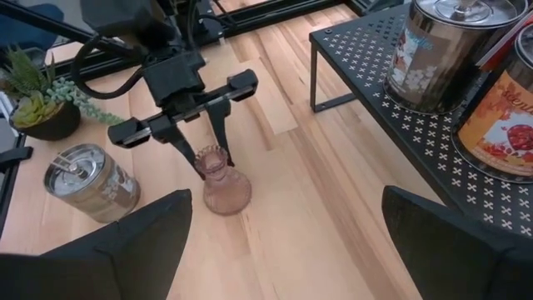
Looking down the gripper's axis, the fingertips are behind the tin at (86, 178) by 19.4 centimetres.
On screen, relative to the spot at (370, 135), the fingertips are lower.
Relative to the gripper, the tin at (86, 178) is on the left.
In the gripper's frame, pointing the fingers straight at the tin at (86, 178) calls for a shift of 22.5 centimetres left and 8.8 centimetres down.
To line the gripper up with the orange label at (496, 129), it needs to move 15.4 centimetres right.
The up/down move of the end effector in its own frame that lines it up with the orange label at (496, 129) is 0.3 centimetres up.
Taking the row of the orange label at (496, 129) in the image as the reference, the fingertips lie below it.
